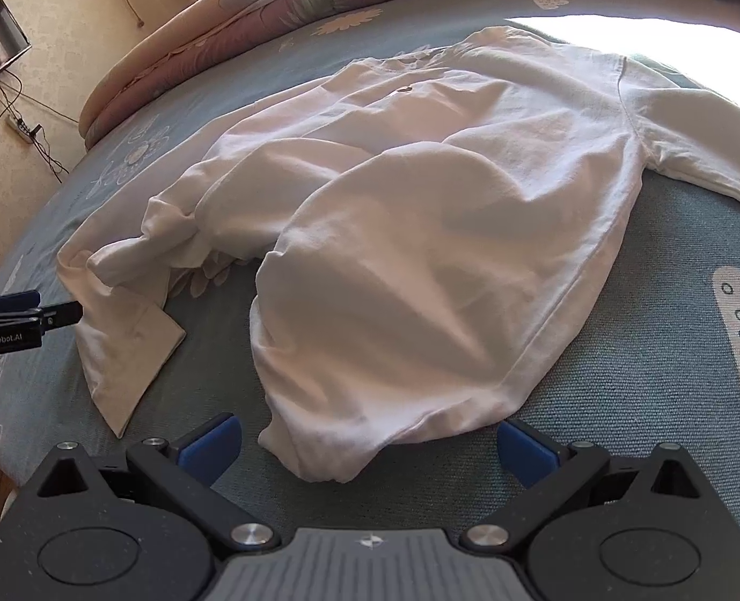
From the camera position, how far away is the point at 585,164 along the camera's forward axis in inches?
7.42

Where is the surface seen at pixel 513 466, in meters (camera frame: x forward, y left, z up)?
(0.111, -0.045, -0.051)

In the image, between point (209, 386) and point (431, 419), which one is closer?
point (431, 419)

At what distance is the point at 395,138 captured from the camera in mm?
236

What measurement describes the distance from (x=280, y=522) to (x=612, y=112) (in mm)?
312

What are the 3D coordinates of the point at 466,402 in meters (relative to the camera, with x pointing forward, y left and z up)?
(0.150, -0.038, -0.039)

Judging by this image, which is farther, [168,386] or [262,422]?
[168,386]

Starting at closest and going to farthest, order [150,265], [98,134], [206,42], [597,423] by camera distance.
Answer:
[597,423] < [150,265] < [206,42] < [98,134]

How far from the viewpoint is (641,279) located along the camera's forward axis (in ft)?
0.539

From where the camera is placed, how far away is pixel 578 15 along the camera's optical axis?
37.3 centimetres

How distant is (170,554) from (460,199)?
0.178 m

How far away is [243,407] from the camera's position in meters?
0.202

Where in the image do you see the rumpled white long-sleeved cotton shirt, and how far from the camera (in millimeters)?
(411, 236), 178 millimeters

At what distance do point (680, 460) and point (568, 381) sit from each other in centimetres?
8.6

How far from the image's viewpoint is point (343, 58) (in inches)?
19.53

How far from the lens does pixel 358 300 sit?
0.531ft

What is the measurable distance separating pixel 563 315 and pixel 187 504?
0.156 metres

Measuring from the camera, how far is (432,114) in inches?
10.16
